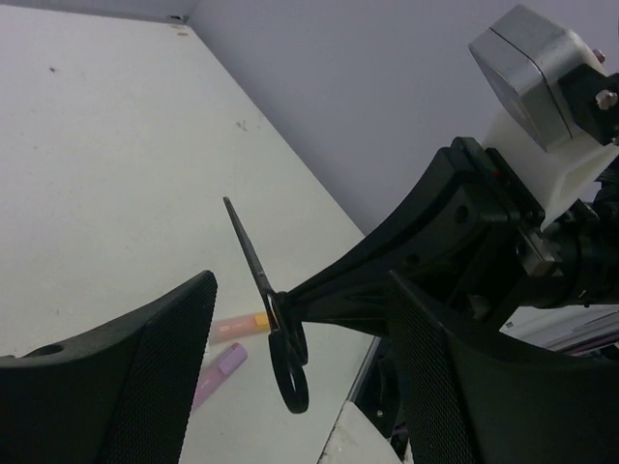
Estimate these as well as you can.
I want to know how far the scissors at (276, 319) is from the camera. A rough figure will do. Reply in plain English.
About 19 cm.
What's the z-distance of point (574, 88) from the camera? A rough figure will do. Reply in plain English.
Maybe 12 cm.
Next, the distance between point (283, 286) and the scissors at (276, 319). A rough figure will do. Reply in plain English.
That's roughly 37 cm.
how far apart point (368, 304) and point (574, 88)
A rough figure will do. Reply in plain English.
Roughly 13 cm in a straight line.
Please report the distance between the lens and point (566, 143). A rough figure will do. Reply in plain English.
Its depth is about 14 cm.
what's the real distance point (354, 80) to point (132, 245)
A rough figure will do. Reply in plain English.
Somewhere around 52 cm.
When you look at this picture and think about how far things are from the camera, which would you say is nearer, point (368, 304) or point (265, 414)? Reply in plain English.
Point (368, 304).
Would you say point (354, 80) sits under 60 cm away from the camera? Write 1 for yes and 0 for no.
0
